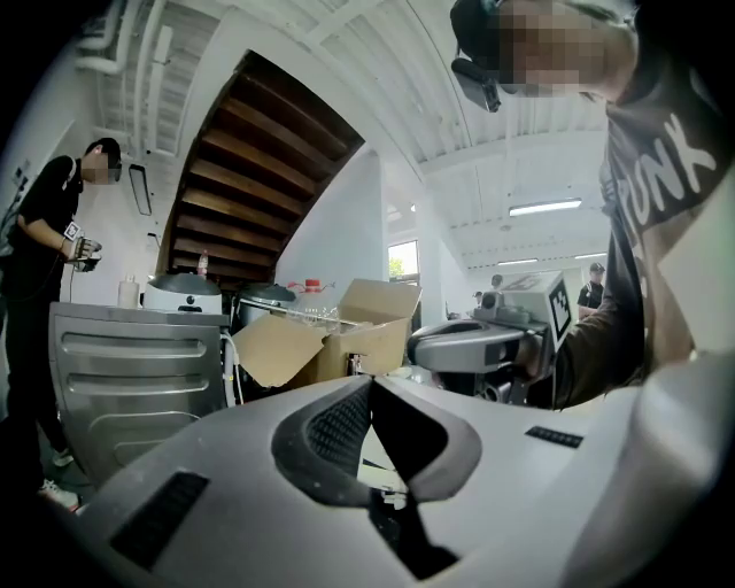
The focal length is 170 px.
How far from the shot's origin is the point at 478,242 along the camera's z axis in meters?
3.845

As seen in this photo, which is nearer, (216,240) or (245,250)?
(216,240)

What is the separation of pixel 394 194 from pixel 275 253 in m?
1.948

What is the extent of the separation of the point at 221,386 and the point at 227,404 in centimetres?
6.4

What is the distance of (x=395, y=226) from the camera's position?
3559mm

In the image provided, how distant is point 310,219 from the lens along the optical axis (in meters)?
1.878

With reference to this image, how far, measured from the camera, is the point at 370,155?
148.9 cm

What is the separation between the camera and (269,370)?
1.436ft

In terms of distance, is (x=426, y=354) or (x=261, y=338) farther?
(x=261, y=338)

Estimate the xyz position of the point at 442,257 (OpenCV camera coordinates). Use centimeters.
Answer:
(90.4, -43.2, 201.1)

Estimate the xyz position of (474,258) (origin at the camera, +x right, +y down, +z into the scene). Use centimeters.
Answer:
(302.4, -97.4, 446.5)

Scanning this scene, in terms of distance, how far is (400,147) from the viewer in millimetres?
1336

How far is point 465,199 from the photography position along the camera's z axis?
92.60 inches

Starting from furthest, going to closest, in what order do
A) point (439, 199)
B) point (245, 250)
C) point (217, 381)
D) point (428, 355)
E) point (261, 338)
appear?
point (439, 199) → point (245, 250) → point (261, 338) → point (217, 381) → point (428, 355)

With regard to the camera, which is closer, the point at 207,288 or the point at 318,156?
the point at 207,288

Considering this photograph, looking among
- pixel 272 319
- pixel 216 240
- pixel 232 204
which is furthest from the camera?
pixel 216 240

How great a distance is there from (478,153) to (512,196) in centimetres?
128.2

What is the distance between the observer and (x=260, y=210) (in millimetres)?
1563

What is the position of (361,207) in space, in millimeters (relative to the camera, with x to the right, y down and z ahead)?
(-72, -784, 1486)

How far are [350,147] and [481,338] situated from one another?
197.1 centimetres

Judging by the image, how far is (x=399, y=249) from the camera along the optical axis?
408.1cm

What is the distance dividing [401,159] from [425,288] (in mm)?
1424

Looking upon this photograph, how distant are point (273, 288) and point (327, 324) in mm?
959
